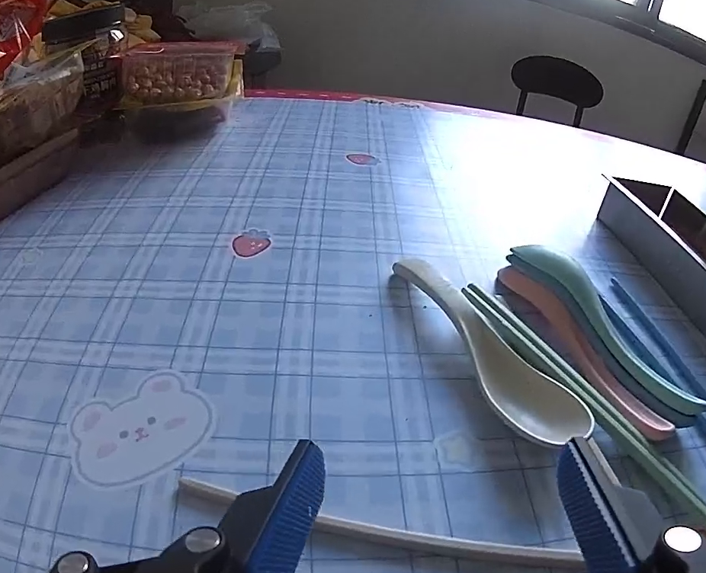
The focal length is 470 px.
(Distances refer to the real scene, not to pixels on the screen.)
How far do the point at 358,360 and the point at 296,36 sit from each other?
3.849 feet

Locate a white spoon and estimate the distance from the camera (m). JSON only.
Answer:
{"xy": [505, 363], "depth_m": 0.206}

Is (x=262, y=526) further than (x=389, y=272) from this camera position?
No

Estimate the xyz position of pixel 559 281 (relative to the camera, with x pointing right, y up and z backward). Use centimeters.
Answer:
(11.2, 0.4, -23.9)

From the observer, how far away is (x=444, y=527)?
15.3 centimetres

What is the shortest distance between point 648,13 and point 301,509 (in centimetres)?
172.3

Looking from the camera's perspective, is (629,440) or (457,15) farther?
(457,15)

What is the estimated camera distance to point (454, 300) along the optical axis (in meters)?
0.228

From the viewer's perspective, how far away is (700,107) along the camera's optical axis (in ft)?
3.956

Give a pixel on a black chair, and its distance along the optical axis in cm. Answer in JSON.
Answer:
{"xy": [558, 84], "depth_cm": 105.8}

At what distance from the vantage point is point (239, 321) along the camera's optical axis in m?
0.234

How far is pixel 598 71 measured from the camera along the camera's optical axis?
1187 millimetres

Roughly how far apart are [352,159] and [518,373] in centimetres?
26.5

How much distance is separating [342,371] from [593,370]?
0.125 metres

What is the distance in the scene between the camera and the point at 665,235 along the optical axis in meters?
0.281

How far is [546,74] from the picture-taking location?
105.5 centimetres

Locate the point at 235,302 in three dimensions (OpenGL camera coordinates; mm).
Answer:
(-62, -8, -245)

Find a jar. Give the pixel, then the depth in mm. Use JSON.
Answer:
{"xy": [101, 78], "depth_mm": 385}

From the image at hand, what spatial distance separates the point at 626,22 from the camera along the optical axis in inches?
42.56

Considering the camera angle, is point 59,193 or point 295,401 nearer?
point 295,401
